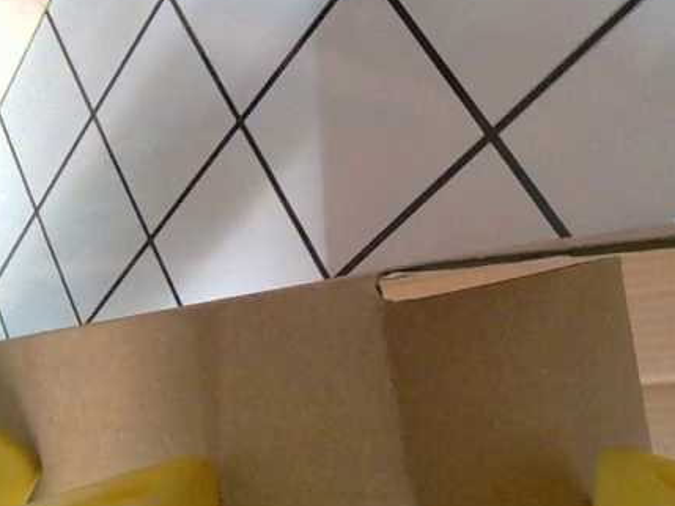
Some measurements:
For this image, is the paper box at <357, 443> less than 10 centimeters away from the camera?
yes

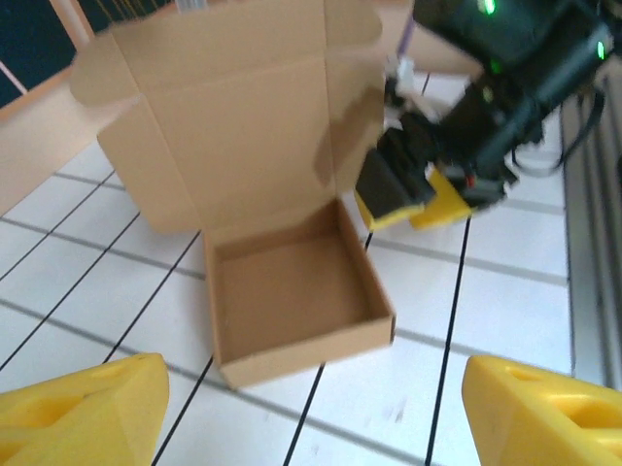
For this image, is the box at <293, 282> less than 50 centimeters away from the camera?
yes

